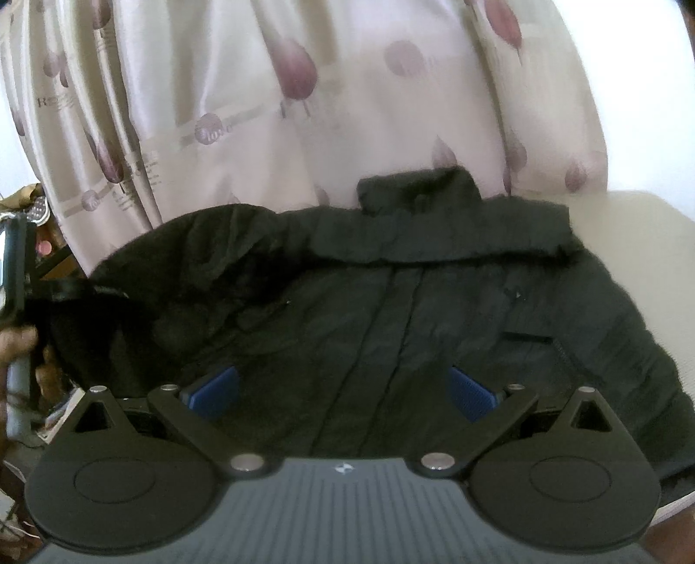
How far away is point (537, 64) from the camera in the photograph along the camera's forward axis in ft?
1.354

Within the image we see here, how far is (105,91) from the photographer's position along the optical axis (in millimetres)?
575

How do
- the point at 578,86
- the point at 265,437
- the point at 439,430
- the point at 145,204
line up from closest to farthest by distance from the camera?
the point at 439,430 < the point at 265,437 < the point at 578,86 < the point at 145,204

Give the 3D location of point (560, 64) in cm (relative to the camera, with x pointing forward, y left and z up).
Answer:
(40.4, -42.6, 43.5)

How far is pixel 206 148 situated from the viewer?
690mm

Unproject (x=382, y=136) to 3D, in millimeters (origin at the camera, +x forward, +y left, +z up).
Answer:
(609, -84, 310)

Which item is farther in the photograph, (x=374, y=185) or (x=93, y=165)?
(x=93, y=165)

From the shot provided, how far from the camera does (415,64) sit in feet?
1.681

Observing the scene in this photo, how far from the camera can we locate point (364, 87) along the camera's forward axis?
55.1 cm

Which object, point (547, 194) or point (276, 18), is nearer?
point (276, 18)

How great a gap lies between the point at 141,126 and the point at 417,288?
2.373ft

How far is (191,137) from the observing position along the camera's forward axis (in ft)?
2.191

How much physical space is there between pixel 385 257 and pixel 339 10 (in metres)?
0.496

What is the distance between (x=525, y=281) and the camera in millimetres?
338

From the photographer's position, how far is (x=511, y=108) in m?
0.475

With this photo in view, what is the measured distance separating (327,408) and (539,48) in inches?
27.16

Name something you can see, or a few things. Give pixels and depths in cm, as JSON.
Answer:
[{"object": "leaf-print curtain", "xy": [304, 109], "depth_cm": 55.8}, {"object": "black quilted jacket", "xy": [435, 313], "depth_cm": 34.4}]

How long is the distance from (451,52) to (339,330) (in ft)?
1.854
